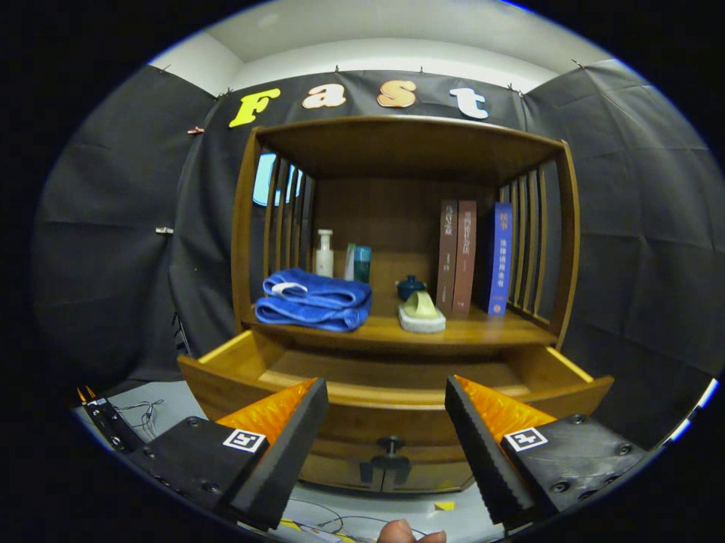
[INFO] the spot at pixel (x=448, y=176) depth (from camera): 56.3 cm
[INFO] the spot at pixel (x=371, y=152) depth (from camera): 45.4 cm
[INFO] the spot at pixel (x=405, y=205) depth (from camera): 64.2 cm
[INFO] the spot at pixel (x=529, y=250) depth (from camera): 41.7 cm
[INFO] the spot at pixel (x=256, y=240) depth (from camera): 101.7 cm
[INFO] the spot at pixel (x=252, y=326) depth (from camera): 37.0 cm
